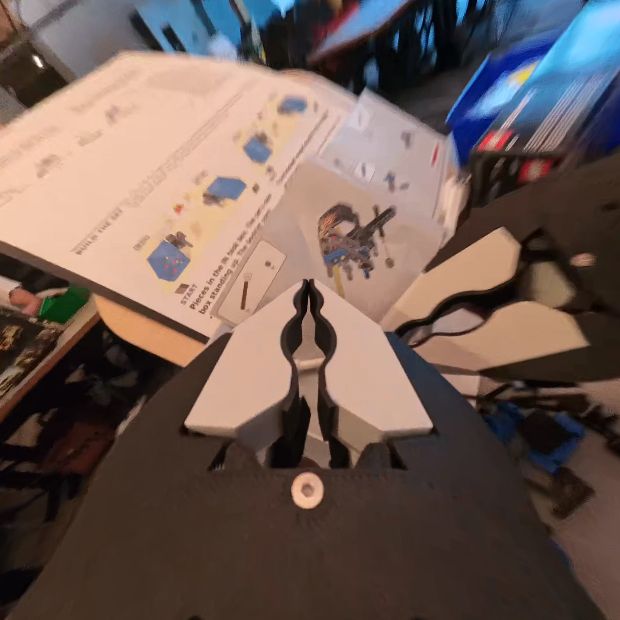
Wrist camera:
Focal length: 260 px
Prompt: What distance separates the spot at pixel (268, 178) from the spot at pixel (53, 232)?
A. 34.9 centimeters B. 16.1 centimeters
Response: B.

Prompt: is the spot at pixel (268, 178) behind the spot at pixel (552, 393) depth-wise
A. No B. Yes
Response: A.

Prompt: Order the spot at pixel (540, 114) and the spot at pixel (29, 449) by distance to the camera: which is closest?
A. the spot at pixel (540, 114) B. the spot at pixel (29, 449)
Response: A.

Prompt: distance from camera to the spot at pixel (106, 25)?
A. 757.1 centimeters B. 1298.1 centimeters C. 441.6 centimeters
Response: C.

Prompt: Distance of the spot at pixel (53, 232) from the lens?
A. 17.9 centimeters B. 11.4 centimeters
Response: A.

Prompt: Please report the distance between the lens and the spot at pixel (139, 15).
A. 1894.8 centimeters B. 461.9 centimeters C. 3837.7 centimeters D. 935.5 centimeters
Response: B.

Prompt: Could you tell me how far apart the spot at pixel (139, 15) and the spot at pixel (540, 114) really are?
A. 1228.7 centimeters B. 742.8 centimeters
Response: B.

